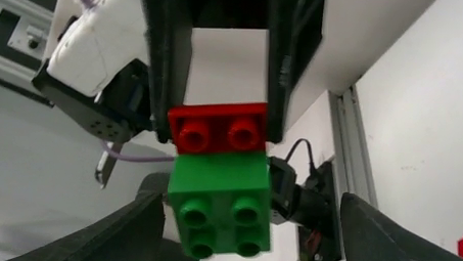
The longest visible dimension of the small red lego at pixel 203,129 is 3.1 centimetres.
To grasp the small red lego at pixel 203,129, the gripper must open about 1.6 centimetres.
